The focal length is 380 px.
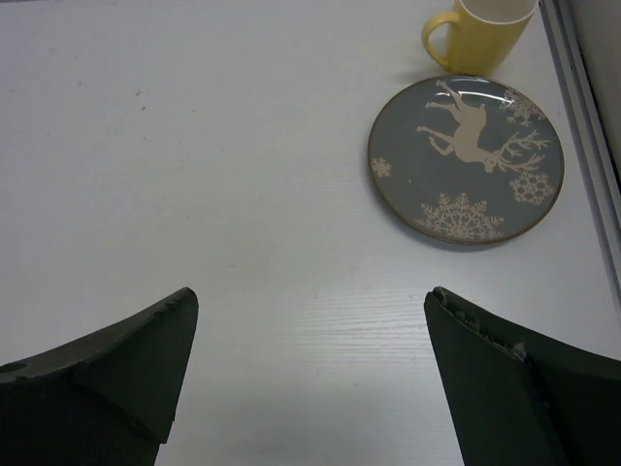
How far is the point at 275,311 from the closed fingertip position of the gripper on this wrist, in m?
0.258

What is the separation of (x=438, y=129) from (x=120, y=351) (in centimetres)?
42.8

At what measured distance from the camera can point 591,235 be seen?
40.4 cm

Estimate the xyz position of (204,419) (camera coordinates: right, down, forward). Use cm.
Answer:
(-10.9, 18.0, 37.0)

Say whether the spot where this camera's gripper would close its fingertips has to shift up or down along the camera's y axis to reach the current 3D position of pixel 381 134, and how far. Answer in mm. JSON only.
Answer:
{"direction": "up", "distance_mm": 139}

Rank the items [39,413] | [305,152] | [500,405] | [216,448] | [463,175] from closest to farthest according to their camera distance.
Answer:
[39,413] < [500,405] < [216,448] < [463,175] < [305,152]

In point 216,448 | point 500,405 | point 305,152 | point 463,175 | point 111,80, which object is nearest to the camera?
point 500,405

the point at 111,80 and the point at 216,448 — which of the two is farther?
the point at 111,80

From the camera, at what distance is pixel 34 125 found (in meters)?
0.489

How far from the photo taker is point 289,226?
42.5cm

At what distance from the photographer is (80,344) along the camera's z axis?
3.55 inches

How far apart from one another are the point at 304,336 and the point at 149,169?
0.271 meters

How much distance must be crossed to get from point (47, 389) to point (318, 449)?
0.343 meters

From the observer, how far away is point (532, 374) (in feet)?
0.253

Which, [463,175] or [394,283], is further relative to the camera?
[463,175]

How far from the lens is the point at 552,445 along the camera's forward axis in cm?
7.1

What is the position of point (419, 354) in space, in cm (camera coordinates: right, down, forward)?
(10.3, 11.8, 37.6)

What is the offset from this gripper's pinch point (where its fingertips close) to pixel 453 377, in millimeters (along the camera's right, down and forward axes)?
(46, 22, -28)

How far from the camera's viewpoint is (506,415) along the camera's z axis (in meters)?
0.087

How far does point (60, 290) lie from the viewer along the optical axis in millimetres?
418

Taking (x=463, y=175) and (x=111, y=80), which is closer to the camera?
(x=463, y=175)

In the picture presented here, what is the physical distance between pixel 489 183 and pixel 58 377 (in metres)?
0.432

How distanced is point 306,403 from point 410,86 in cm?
36.9

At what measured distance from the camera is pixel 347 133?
458mm

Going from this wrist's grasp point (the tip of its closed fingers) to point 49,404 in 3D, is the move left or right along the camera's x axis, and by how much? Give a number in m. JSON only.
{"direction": "left", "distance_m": 0.045}

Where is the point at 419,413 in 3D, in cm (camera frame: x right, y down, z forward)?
(9.9, 16.9, 36.0)

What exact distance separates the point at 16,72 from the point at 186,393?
0.500 metres
